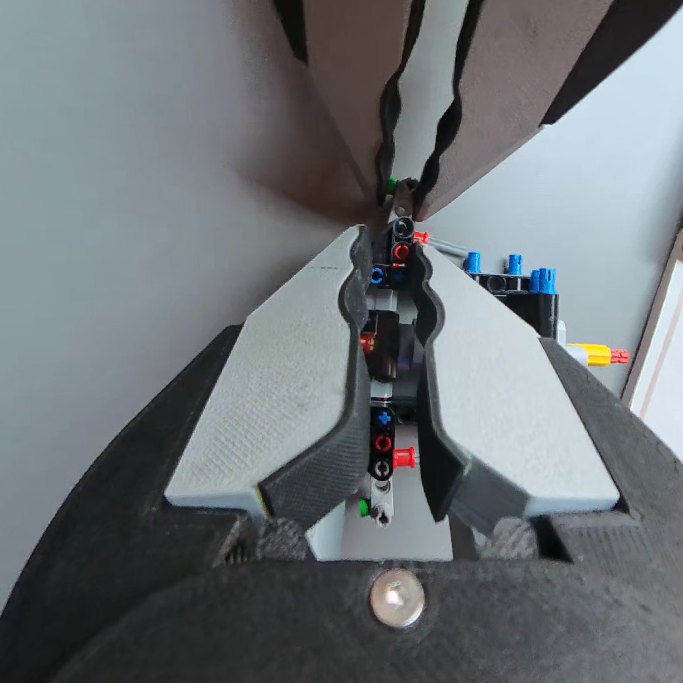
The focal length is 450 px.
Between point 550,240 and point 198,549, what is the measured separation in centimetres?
15.6

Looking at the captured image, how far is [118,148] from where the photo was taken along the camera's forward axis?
174 mm

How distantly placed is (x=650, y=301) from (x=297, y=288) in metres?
0.144

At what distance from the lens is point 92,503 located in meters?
0.070

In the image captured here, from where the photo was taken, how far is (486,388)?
8.1cm

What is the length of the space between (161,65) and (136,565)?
0.574ft

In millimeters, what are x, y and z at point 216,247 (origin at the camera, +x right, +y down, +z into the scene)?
(-47, -37, 176)

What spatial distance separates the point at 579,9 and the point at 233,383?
100mm

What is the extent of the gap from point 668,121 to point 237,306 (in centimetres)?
18.5

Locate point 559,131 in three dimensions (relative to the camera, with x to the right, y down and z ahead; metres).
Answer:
(0.085, -0.083, 0.158)

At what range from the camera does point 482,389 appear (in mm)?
81

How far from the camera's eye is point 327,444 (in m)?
0.074

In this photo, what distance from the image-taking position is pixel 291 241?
173 millimetres

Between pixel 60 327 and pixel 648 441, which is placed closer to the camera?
pixel 648 441

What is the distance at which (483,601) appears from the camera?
0.052 m

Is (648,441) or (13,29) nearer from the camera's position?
(648,441)

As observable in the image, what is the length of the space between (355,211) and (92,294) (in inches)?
4.10

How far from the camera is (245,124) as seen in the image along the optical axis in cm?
16.9

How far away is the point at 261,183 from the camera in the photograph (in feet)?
0.561

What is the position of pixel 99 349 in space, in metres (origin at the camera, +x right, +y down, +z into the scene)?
(-0.090, 0.001, 0.184)
